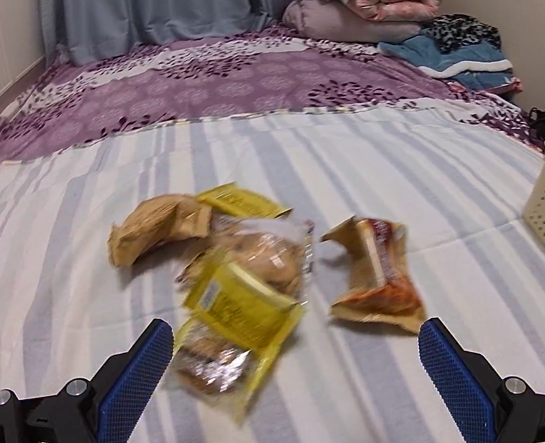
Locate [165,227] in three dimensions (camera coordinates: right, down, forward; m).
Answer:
(-0.088, 0.004, 0.243)

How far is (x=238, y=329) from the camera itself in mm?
197

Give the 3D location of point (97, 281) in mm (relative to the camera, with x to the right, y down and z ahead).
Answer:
(-161, 53, 245)

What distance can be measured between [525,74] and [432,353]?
4.739 feet

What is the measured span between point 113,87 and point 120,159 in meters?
0.489

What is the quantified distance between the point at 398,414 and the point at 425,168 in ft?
1.030

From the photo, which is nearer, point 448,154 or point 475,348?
point 475,348

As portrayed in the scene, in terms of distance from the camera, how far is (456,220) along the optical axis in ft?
0.966

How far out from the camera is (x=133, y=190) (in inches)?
13.68

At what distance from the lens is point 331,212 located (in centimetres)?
30.6

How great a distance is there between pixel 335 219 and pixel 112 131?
55.8 cm

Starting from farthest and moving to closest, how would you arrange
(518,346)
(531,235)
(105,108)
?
(105,108)
(531,235)
(518,346)

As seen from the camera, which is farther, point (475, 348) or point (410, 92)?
point (410, 92)

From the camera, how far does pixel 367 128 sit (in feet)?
1.554

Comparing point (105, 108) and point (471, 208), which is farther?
point (105, 108)

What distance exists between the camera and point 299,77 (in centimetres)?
82.4

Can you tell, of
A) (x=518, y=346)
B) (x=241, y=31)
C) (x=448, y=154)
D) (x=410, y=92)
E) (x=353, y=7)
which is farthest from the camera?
(x=241, y=31)

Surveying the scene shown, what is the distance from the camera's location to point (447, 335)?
87mm

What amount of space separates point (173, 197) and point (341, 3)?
1257 mm

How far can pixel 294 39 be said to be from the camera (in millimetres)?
1135

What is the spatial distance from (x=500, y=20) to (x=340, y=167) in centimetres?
134.8

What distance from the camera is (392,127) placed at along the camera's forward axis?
1.595 feet

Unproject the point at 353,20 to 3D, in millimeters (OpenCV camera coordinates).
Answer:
(330, -870, 1084)
